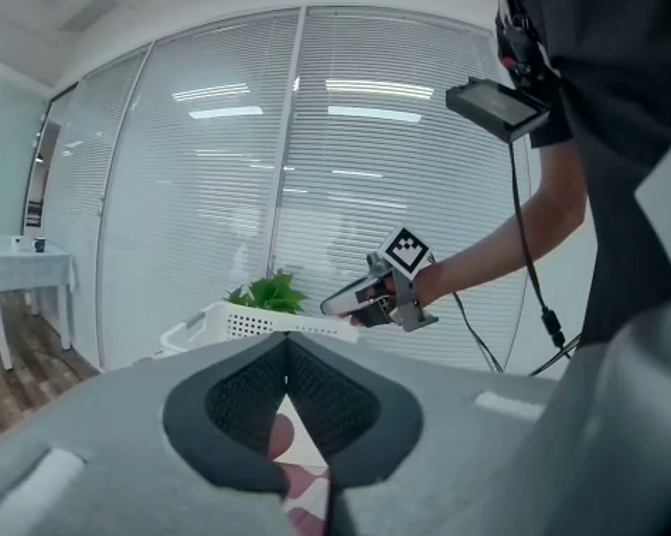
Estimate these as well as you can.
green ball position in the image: Not found.
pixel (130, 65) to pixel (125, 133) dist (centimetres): 66.3
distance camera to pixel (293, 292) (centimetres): 70.6
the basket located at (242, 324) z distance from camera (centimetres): 52.1
